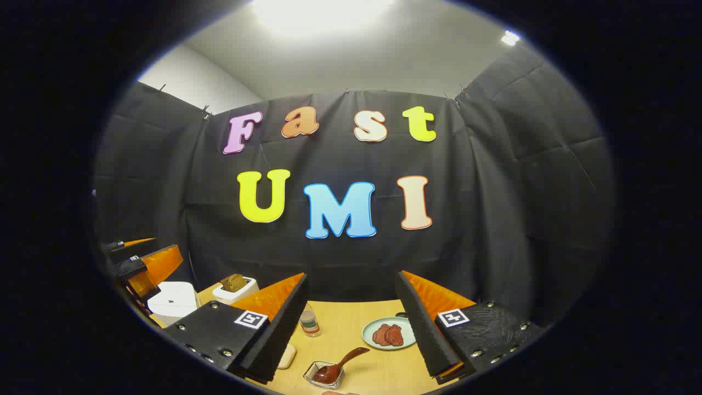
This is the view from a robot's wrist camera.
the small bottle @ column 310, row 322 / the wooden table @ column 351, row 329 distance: 16.7 centimeters
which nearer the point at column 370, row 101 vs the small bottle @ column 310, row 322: the small bottle @ column 310, row 322
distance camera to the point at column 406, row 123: 96.6 centimeters
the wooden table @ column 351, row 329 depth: 47.7 centimeters
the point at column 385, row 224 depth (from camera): 85.0 centimeters
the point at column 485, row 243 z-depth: 71.8 centimeters
